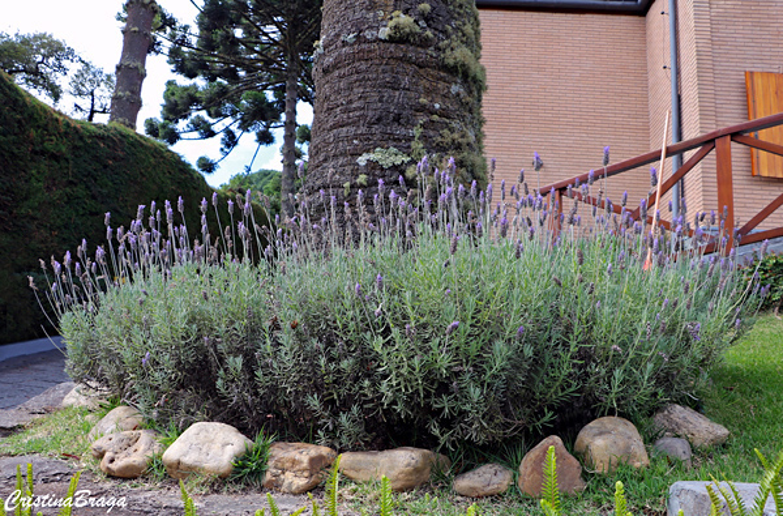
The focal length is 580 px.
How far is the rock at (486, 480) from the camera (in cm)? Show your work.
Edges: (452, 484), (513, 476)
Real size ≈ 26.7 cm
Size in pixels = √((513 - 452)² + (484 - 476)²) = 62 px
Depth = focal length · real size / size in pixels = 580 · 26.7 / 62 = 249.8 cm
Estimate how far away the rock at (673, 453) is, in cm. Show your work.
Edges: (654, 443), (691, 456)
Real size ≈ 18.8 cm
Size in pixels = √((691 - 654)² + (456 - 443)²) = 39 px
Depth = focal length · real size / size in pixels = 580 · 18.8 / 39 = 279.6 cm
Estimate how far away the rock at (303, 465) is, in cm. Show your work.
Edges: (267, 463), (333, 462)
Real size ≈ 30.0 cm
Size in pixels = √((333 - 267)² + (463 - 462)²) = 66 px
Depth = focal length · real size / size in pixels = 580 · 30.0 / 66 = 263.6 cm
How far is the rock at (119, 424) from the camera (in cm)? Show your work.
Edges: (88, 434), (143, 417)
Real size ≈ 32.5 cm
Size in pixels = √((143 - 88)² + (434 - 417)²) = 58 px
Depth = focal length · real size / size in pixels = 580 · 32.5 / 58 = 325.0 cm
